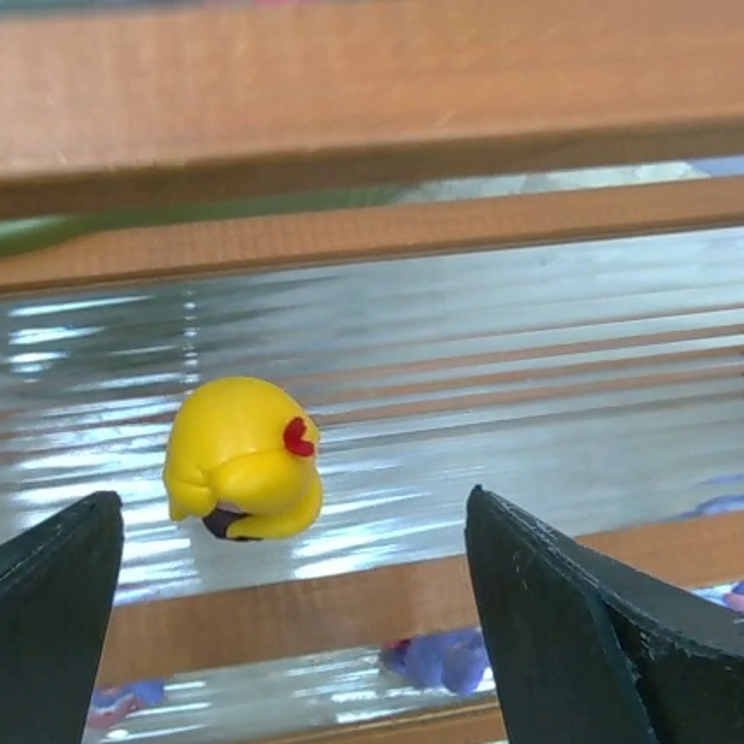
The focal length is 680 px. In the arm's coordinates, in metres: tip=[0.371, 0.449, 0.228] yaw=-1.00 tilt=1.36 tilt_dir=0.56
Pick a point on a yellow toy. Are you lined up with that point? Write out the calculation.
Yellow toy: at (241, 455)
Going straight down, the gripper lands at: (291, 507)
Gap right in the image ≈ -0.011 m
Gap up in the image ≈ 0.009 m
Image right, in the arm's axes = (cos(yaw), sin(yaw)) = (cos(-1.00), sin(-1.00)) = (0.540, -0.841)
Image up, in the arm's axes = (-sin(yaw), cos(yaw)) = (0.841, 0.540)
Move = gap right * image right + gap up * image up = -0.011 * (0.540, -0.841) + 0.009 * (0.841, 0.540) = (0.002, 0.014) m
Target = tip + move = (0.371, 0.449) + (0.002, 0.014) = (0.373, 0.463) m
Length of the move = sqrt(0.002^2 + 0.014^2) = 0.014 m
Lined up (within 0.02 m)? 0.014 < 0.02, so yes
